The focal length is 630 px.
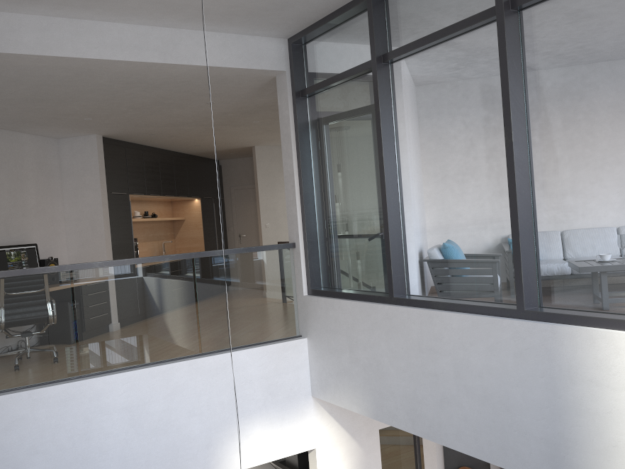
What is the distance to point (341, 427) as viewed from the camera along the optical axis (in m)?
6.08

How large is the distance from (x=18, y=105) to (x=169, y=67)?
6.67 feet

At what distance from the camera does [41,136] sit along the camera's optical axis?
8331mm

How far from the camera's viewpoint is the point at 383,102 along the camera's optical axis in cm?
481

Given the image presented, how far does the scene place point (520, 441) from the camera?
3814mm

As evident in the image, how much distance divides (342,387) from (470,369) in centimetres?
159

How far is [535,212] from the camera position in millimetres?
3799

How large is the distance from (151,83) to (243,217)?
708 cm

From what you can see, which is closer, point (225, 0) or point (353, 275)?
point (225, 0)

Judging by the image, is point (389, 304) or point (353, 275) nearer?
point (389, 304)

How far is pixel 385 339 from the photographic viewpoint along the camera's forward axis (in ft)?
16.0

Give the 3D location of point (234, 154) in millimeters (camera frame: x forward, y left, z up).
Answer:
(12136, 1514, 1548)

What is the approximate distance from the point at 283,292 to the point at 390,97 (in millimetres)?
2104

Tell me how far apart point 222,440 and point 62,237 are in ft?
14.7

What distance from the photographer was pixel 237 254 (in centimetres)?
566

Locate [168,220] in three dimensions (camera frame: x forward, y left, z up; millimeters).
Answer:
(11296, 2599, 255)

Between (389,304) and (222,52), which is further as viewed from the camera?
(222,52)

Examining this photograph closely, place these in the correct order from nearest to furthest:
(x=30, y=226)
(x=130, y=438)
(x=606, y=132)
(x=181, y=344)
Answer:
(x=606, y=132)
(x=130, y=438)
(x=181, y=344)
(x=30, y=226)

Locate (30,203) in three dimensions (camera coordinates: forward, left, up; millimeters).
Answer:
(8026, 3615, 400)

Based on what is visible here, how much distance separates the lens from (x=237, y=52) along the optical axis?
18.4 ft

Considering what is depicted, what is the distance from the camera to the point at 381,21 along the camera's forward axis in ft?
15.8

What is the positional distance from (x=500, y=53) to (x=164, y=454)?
3.98m

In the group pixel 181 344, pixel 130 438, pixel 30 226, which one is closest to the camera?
pixel 130 438
